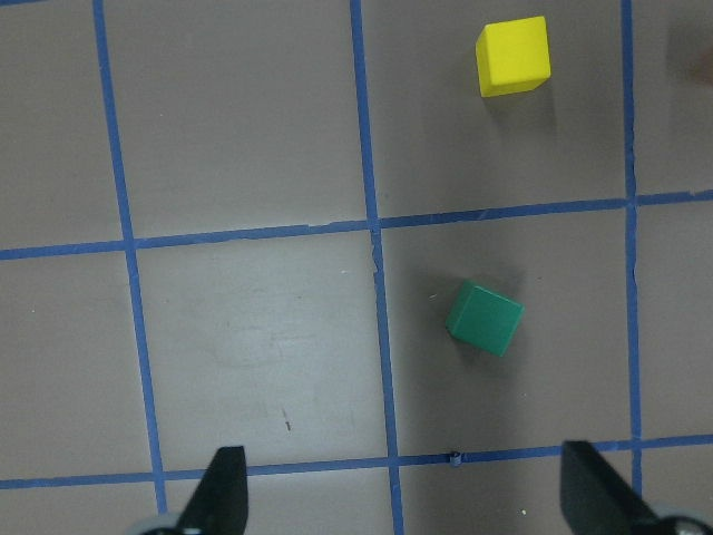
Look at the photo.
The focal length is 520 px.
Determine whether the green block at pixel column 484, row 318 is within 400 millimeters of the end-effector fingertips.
yes
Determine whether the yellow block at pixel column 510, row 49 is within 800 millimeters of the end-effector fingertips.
yes
